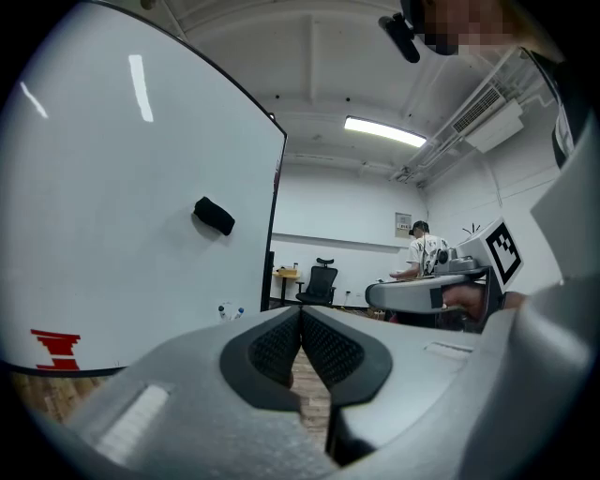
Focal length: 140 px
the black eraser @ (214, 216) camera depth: 13.0 inches
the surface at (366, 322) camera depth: 2.7 inches
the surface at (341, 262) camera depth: 112.9 inches
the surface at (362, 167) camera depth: 107.6 inches
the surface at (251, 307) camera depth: 19.5 inches
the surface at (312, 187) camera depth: 119.9 inches
